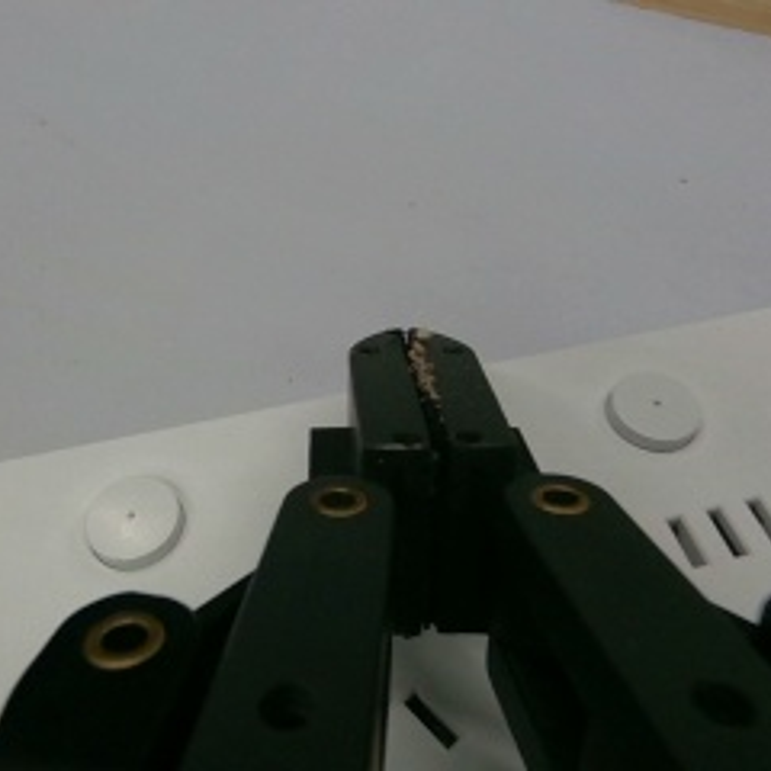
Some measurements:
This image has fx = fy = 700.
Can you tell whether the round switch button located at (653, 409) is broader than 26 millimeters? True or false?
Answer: False
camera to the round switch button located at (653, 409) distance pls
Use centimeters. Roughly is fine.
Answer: 11
